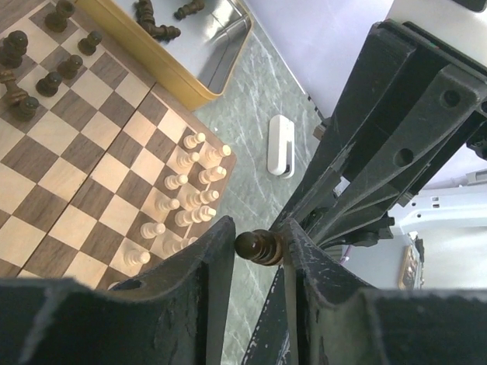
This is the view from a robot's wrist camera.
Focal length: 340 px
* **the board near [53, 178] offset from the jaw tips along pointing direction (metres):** 0.100
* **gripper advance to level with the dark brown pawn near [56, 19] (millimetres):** 223
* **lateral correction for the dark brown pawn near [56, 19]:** left
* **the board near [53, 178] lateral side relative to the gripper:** left
